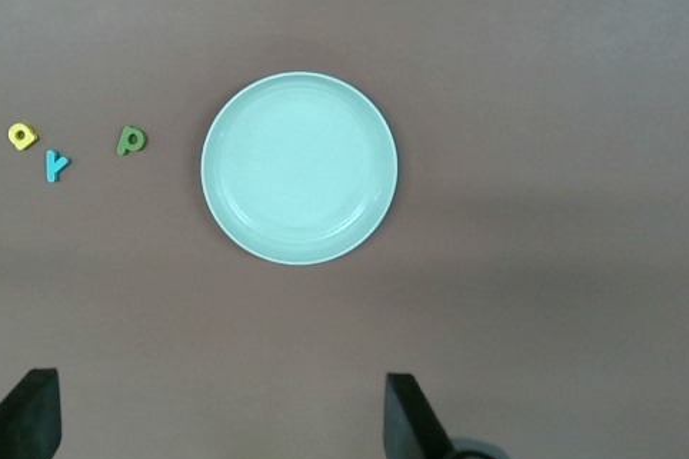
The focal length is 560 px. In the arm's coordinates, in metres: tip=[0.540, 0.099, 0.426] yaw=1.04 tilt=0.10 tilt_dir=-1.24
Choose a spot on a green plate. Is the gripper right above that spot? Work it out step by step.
Green plate: at (299, 152)
Where the gripper would land: (274, 164)
Offset right in the picture ≈ 0.027 m
Offset up in the picture ≈ 0.012 m
Picture right, in the arm's axes = (cos(yaw), sin(yaw)) = (cos(1.04), sin(1.04)) = (0.506, 0.862)
Picture up, in the arm's axes = (-sin(yaw), cos(yaw)) = (-0.862, 0.506)
Move = offset right × picture right + offset up × picture up = 0.027 × (0.506, 0.862) + 0.012 × (-0.862, 0.506) = (0.003, 0.029) m
Target = tip + move = (0.540, 0.099) + (0.003, 0.029) = (0.543, 0.128) m
Length of the move = √(0.003² + 0.029²) = 0.029 m
Lined up (within 0.02 m)? 0.029 ≥ 0.02, so no
